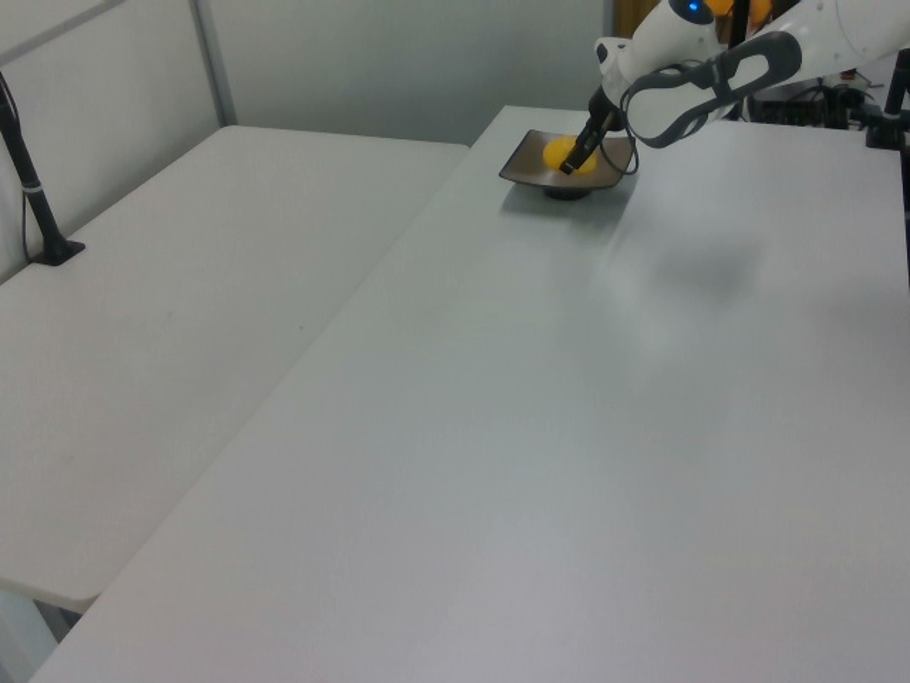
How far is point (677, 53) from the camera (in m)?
1.23
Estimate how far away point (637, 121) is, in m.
1.20
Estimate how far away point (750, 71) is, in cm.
108.2
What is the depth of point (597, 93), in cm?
136.8
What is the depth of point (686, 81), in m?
1.14
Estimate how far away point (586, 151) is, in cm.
139.8
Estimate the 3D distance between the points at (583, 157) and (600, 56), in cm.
15.7
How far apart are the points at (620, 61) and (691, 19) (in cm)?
13.1
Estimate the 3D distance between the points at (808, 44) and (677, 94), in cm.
17.3
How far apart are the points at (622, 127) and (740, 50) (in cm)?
31.5
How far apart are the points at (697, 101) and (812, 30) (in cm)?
16.1
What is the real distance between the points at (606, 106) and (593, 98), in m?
0.04
